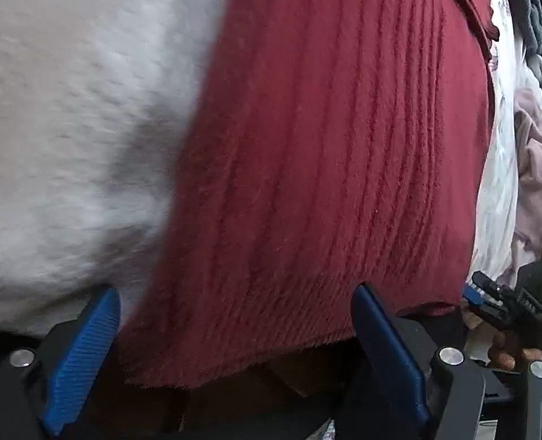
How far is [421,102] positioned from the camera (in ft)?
0.75

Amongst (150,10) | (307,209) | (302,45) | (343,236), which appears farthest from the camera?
(343,236)

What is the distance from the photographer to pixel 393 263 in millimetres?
241

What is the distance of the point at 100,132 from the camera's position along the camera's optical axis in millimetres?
87

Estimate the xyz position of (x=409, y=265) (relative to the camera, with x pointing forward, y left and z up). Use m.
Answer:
(0.262, -0.112, -0.038)

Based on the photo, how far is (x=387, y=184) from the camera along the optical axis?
0.668ft

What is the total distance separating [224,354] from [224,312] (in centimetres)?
2.6

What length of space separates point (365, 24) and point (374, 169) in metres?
0.08

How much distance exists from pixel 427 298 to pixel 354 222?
0.662 ft

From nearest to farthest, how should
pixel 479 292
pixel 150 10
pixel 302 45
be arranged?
pixel 150 10
pixel 302 45
pixel 479 292

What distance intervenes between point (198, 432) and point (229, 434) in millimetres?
32

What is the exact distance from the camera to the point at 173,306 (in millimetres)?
123

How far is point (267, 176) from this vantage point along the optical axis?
0.13 m

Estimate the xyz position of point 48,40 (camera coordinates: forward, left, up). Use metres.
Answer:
(0.065, 0.055, 0.045)

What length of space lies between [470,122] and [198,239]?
0.39 m

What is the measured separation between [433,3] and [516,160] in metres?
0.73

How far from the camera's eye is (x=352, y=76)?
157 mm

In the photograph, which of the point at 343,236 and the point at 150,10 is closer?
the point at 150,10

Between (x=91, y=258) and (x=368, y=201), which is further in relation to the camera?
(x=368, y=201)

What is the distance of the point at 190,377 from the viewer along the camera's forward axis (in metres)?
0.14

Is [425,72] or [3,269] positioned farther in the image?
[425,72]

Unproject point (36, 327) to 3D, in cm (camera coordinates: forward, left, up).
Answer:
(9.7, 8.1, -4.0)

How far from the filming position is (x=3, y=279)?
0.261 ft
